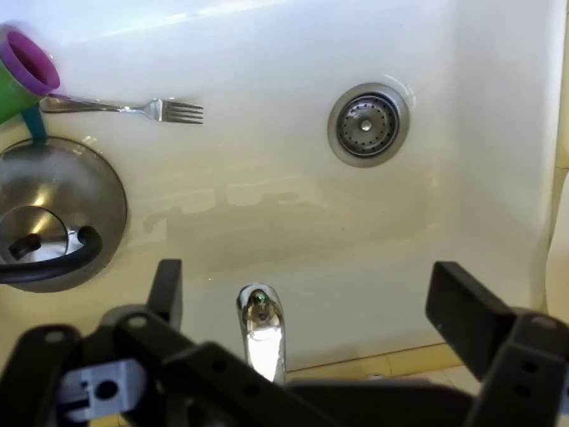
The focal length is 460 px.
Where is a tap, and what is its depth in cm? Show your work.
Pixel: (259, 309)
Edges: (243, 337), (284, 330)
Size in pixels = sqrt((284 - 243)^2 + (337 - 330)^2) = 42 px
True size: about 2.6 cm
Distance from the camera = focal length * true size / size in pixels = 460 * 2.6 / 42 = 28.5 cm
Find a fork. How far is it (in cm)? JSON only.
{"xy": [165, 111], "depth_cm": 59.7}
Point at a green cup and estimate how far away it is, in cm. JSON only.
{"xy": [14, 77], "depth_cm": 51.0}
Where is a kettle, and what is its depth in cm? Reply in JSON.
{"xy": [39, 227], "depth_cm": 50.5}
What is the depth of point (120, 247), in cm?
66.2
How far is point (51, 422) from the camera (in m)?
0.085
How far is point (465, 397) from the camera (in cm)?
9.0
